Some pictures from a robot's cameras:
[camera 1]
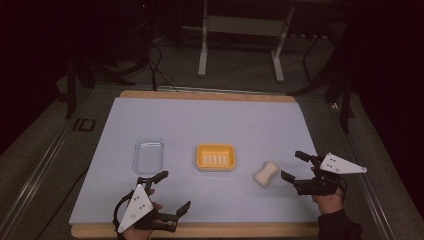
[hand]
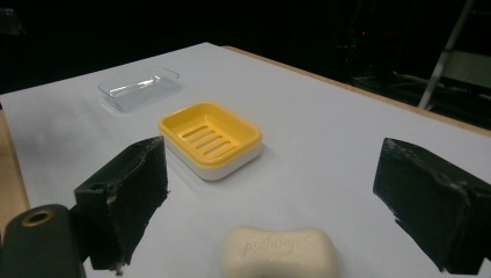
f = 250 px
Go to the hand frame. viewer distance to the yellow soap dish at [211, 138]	35.1 cm.
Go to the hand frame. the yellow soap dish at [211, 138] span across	9.6 cm.
